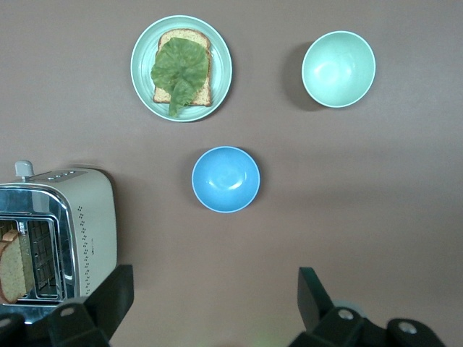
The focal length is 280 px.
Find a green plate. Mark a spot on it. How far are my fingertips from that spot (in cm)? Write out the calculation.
Where the fingertips would meet: at (216, 282), depth ≈ 16.4 cm
Green plate: at (145, 48), depth ≈ 55.0 cm
Forward = object depth − fingertip depth = 55.0 − 16.4 = 38.6 cm
Right of the fingertips ≈ -16.3 cm
Down from the fingertips ≈ -31.5 cm
Total distance = √(forward² + right² + down²) = √(38.6² + (-16.3)² + (-31.5)²) = 52.4 cm
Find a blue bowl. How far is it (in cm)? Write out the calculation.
Position in the image: (226, 176)
Opposite edges: (192, 179), (259, 179)
Size in pixels = 259 − 192 = 67 px
Actual size ≈ 13.6 cm
Depth = focal length × actual size / size in pixels = 280 × 13.6 / 67 = 56.8 cm
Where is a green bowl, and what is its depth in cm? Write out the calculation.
Position in the image: (338, 64)
Opposite edges: (338, 31), (338, 107)
Size in pixels = 107 − 31 = 76 px
Actual size ≈ 13.6 cm
Depth = focal length × actual size / size in pixels = 280 × 13.6 / 76 = 50.1 cm
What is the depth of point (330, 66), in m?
0.55
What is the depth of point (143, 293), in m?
0.67
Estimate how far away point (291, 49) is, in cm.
55.8
